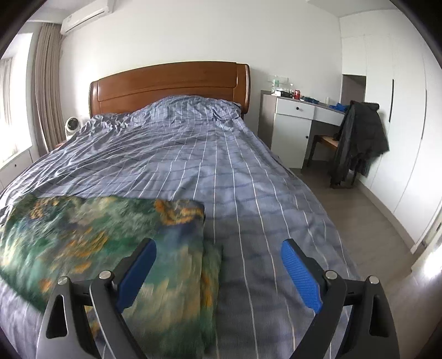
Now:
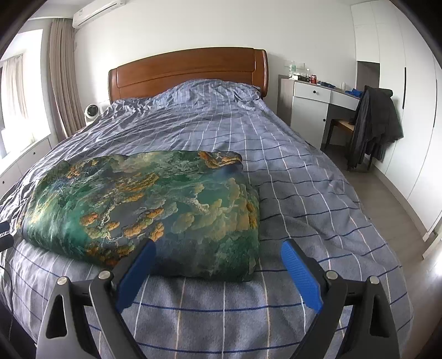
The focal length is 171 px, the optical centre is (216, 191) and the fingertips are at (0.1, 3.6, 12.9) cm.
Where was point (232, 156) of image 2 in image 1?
[192, 208]
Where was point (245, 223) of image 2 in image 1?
[194, 308]
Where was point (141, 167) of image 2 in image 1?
[94, 219]
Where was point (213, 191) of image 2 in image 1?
[161, 267]
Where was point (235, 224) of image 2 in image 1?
[182, 313]
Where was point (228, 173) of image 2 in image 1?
[182, 236]
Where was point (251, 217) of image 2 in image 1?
[205, 294]
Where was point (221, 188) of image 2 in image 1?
[170, 262]
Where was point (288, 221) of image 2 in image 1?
[253, 291]
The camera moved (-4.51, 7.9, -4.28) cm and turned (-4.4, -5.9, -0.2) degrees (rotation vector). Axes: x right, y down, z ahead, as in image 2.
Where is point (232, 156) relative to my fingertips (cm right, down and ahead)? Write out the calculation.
In image 1: (192, 208)
Lens distortion: small
Corrected for the turn = (192, 208) rotated by (4.4, 5.9, 0.2) degrees = (210, 195)
Shift in y = 195 - 156 = 39 px
Pixels from centre = 195 - 191 = 4 px
Depth = (focal length × move down - pixels from centre × move ahead) / shift = (171 × 7.9 - 4 × (-4.28)) / 39 = (1350.9 - (-17.12)) / 39 = 1368.02 / 39 = 35.1 cm
Right of the camera = (x - centre x) × depth / focal length = (232 - 216) × 35.1 / 171 = 3.3 cm
Down from the camera = (y - centre y) × depth / focal length = (156 - 191) × 35.1 / 171 = -7.2 cm
From the fingertips = (right, down, depth) - fingertips = (3.3, -7.2, 35.1) - (0.1, 3.6, 12.9) = (3.2, -10.8, 22.2) cm
Between the fingers? no
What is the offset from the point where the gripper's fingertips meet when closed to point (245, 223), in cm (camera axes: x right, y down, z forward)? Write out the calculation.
In image 1: (194, 308)
Lens distortion: too large to triangulate
Depth ≈ 20.2 cm
Right of the camera = (x - centre x) × depth / focal length = (245 - 216) × 20.2 / 171 = 3.4 cm
Down from the camera = (y - centre y) × depth / focal length = (223 - 191) × 20.2 / 171 = 3.8 cm
From the fingertips = (right, down, depth) - fingertips = (3.4, 3.8, 20.2) - (0.1, 3.6, 12.9) = (3.3, 0.2, 7.3) cm
Between the fingers? no
